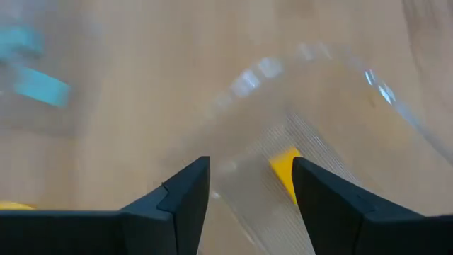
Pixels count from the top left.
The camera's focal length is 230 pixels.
1. To slide the stray mint block located at (37, 85) to the horizontal centre of the photo, which way should it move, right or left?
right
2. Judged from the camera's view, is the sentence 'the yellow block located at (280, 162) is not on the gripper's left' true or false?
true
3. To drag a cursor across this photo from the stray mint block located at (37, 85) to the yellow block located at (280, 162), which way would you move the mouse, left or right?
right
